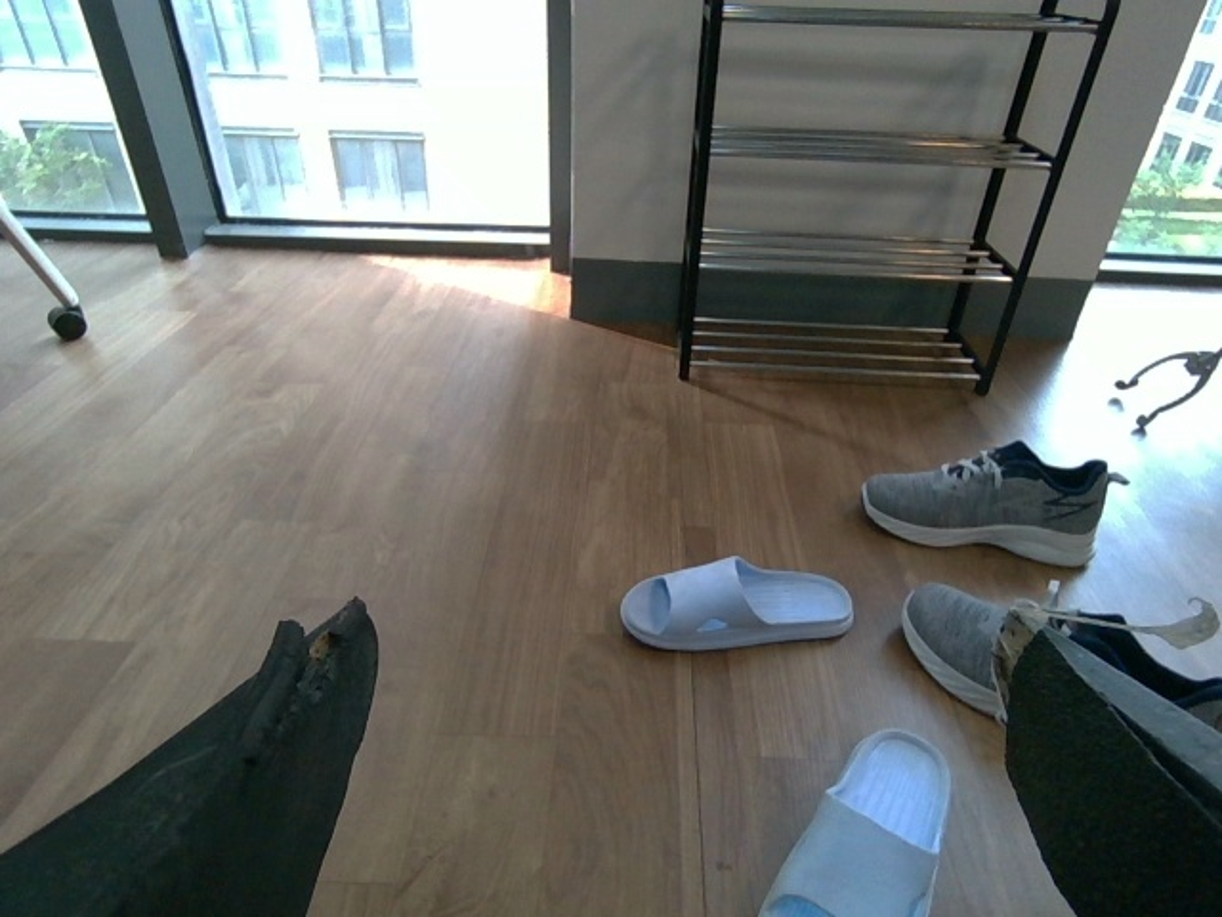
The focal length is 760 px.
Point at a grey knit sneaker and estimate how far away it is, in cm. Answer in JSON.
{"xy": [1020, 505], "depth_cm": 83.9}
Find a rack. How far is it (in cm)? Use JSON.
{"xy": [888, 352], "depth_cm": 133.3}
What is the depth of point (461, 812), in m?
0.616
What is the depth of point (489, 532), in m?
0.904
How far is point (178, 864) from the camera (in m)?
0.064
